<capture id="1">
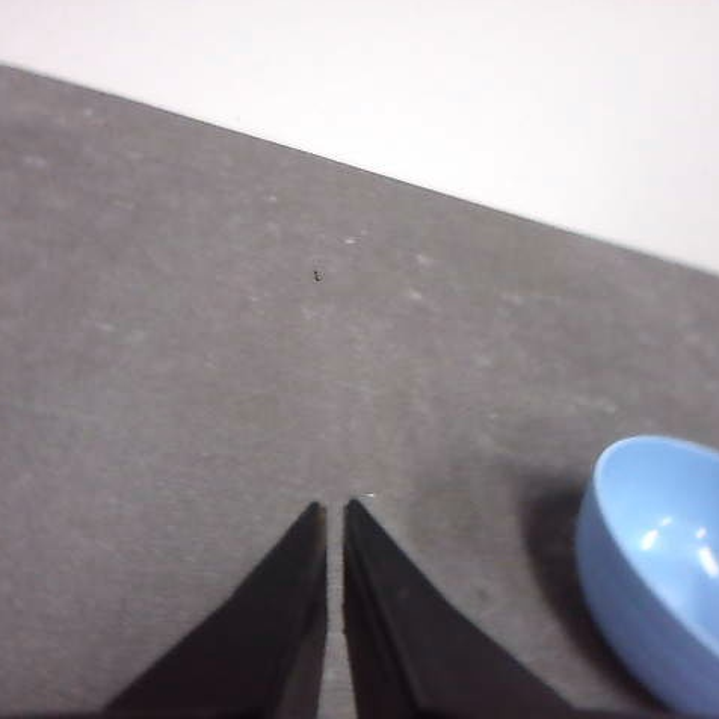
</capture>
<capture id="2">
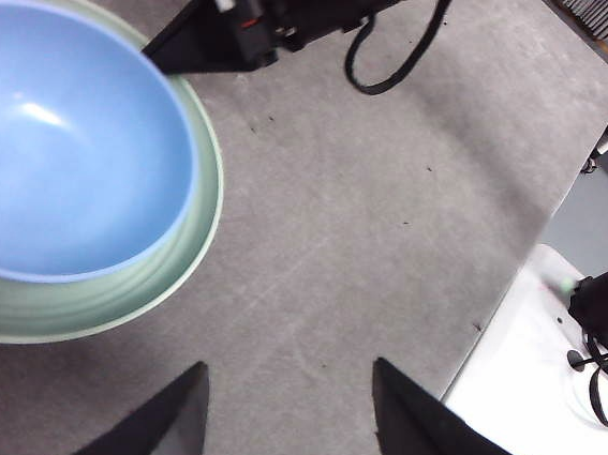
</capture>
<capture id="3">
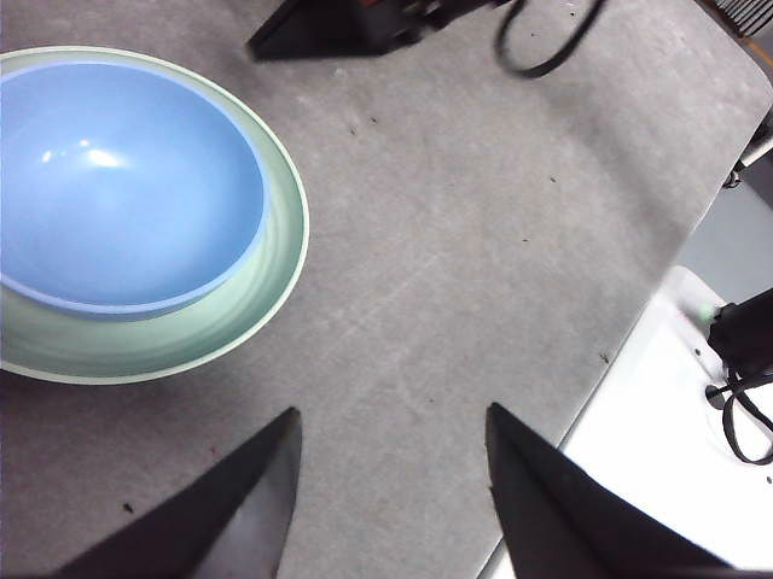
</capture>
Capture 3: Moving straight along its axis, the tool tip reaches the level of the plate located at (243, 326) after 139 millimetres.
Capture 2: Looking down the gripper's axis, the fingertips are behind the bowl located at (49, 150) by 175 millimetres.
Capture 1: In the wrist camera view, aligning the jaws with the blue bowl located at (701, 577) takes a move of 167 millimetres to the right and 135 millimetres down.
